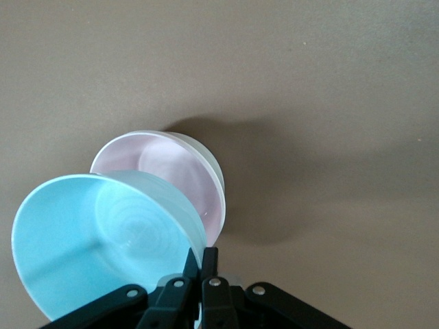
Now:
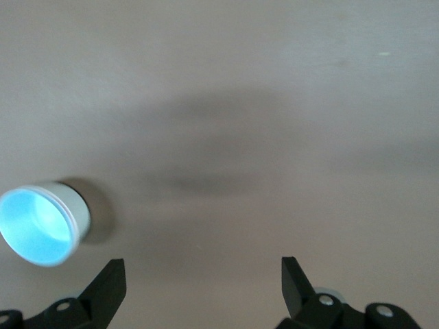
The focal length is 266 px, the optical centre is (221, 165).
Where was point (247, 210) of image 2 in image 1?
out of view
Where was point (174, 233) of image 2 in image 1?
[394, 194]
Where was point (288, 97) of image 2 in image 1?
out of view
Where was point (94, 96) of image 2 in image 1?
out of view
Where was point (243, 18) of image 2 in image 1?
out of view
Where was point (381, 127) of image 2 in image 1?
out of view
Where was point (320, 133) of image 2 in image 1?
out of view
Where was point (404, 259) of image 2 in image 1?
out of view
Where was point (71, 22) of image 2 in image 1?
out of view
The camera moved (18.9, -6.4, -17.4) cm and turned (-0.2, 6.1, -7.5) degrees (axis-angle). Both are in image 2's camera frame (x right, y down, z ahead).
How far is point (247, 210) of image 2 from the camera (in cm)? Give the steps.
Match in image 1: out of view, so can't triangulate
Depth ≈ 37.4 cm
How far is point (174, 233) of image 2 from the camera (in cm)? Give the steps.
Match in image 1: (394, 194)
Lens distortion: small
With the camera's turn undone = (394, 194) rotated by (0.2, -6.1, 7.5) degrees = (351, 211)
Shift in x = 351 - 174 = 177 px
Pixels from centre = 351 - 221 = 130 px
Depth = (focal length * move right - pixels from centre * move ahead) / shift = (266 * 18.9 - 130 * (-17.4)) / 177 = (5027.4 - (-2262)) / 177 = 7289.4 / 177 = 41.2 cm
